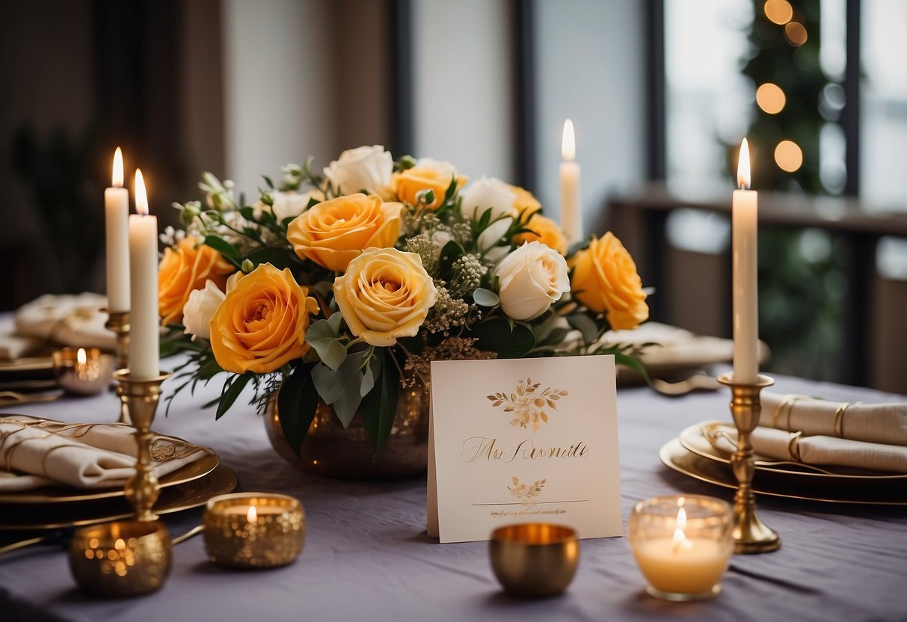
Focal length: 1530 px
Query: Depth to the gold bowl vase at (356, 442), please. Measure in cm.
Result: That's 121.1cm.
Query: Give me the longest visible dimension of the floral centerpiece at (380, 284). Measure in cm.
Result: Estimated 36.7cm.
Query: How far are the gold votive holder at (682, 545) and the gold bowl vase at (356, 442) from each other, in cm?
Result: They're about 32.1cm apart.
